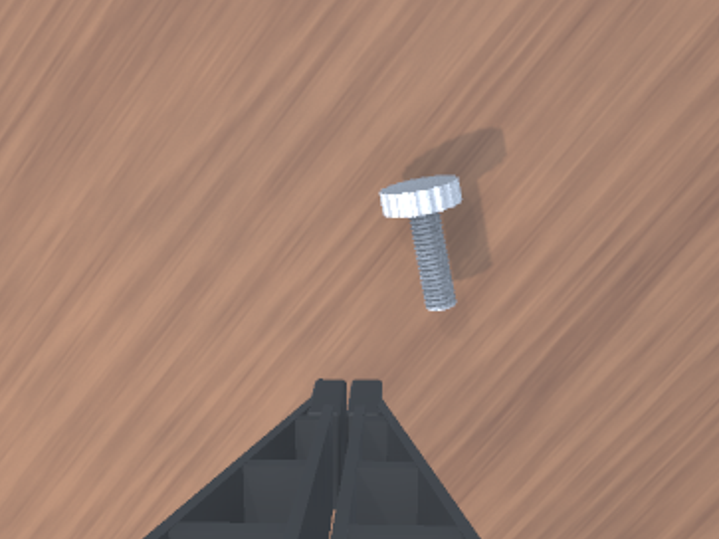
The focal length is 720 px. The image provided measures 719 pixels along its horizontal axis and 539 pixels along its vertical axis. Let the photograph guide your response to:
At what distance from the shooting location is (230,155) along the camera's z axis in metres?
0.274

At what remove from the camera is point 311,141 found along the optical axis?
269 millimetres

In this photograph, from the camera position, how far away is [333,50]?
0.258 m

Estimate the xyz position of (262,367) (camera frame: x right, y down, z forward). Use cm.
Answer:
(-3.9, 3.9, 29.7)

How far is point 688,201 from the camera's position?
0.851 ft

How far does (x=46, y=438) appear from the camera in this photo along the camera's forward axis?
1.040 ft

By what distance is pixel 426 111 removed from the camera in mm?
261

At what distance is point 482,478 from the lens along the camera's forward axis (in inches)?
11.85

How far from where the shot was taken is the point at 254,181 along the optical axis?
27.5cm

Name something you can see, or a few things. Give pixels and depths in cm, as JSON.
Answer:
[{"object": "bolt", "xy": [428, 232], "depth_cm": 25.4}]
